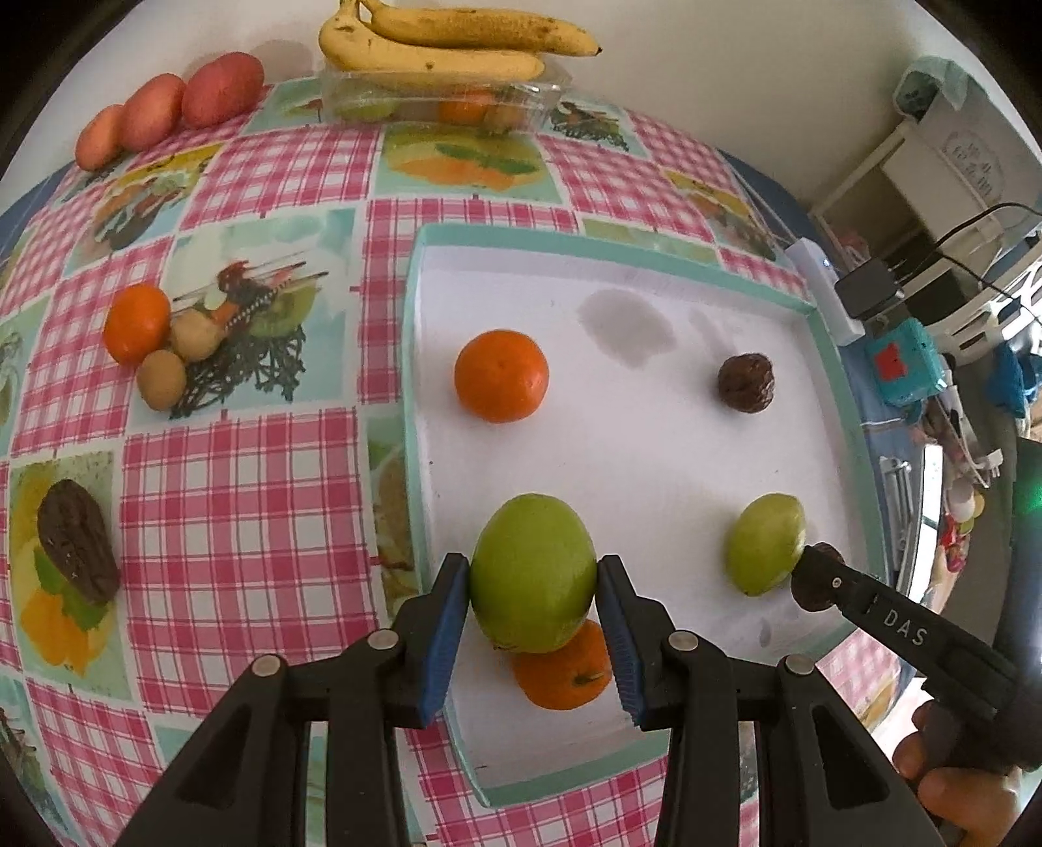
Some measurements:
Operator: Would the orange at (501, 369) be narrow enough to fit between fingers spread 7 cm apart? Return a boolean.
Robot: True
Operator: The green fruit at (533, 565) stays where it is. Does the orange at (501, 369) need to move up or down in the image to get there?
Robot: down
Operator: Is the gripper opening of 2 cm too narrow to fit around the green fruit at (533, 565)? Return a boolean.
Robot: True
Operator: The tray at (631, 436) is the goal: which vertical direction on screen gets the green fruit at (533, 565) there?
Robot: up
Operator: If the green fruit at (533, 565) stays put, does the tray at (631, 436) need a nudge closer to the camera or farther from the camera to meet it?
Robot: closer
